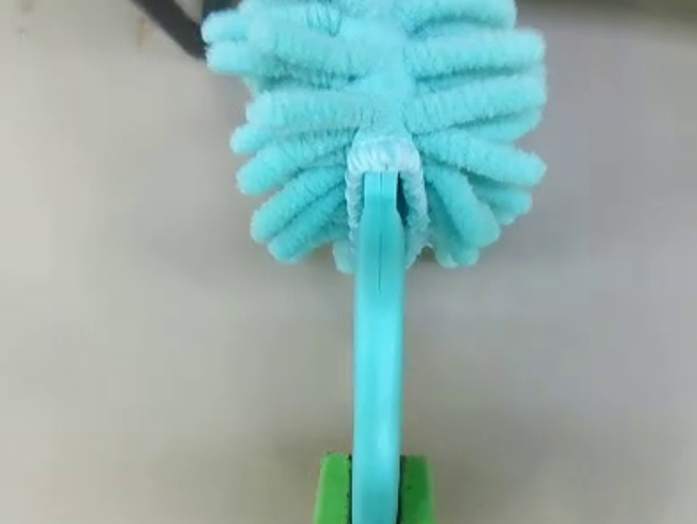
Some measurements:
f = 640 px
As seen in the photo, which lies farther from the camera: the point at column 368, row 365 or the point at column 579, row 416? the point at column 579, row 416
Calculate the distance from the point at column 579, row 416 to the point at column 434, row 144. I need it in inches. 5.1 inches
What's the distance from my viewpoint to the point at column 434, row 144? I need it in inches. 5.1 inches
